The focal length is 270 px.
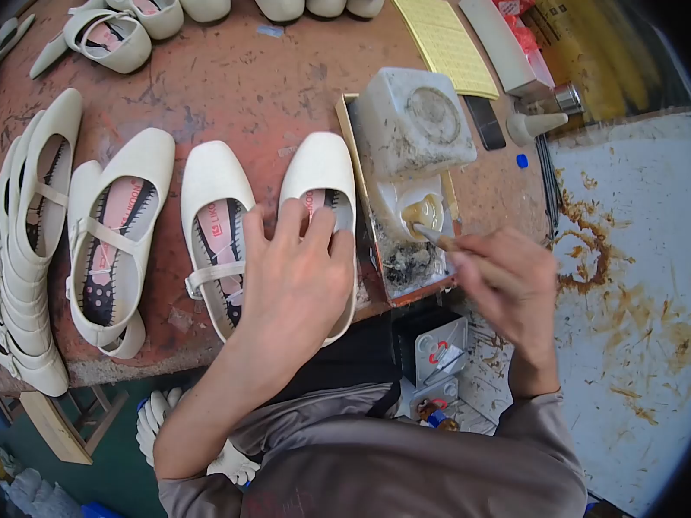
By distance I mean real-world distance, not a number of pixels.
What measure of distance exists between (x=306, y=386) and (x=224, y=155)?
1.190 ft

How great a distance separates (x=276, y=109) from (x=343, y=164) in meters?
0.120

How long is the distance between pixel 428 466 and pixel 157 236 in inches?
16.24

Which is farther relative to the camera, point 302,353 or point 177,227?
point 177,227

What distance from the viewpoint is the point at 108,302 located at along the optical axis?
19.2 cm

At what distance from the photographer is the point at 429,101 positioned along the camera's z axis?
0.242m

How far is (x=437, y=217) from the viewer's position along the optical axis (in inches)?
13.13

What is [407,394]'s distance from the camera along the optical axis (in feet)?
3.005

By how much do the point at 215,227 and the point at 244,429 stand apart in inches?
12.51

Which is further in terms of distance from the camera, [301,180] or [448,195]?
[448,195]

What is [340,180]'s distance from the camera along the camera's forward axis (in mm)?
290

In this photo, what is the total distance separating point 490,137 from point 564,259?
38.4 centimetres

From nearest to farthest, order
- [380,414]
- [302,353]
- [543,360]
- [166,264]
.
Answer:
1. [302,353]
2. [543,360]
3. [166,264]
4. [380,414]

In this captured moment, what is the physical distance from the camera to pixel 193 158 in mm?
240

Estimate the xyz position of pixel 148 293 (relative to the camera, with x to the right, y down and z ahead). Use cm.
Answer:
(-24.3, 4.3, 26.0)

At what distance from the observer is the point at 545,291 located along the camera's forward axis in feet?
0.580

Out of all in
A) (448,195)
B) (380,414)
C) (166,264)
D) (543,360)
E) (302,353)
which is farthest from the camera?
(380,414)

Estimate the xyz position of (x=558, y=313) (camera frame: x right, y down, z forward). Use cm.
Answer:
(59.9, 14.8, 54.9)

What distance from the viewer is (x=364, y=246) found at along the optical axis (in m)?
0.340

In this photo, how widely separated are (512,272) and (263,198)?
276 mm

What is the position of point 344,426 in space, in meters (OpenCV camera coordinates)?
(0.003, 0.240, 0.326)

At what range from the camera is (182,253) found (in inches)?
10.79

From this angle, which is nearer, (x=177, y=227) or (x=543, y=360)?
(x=543, y=360)
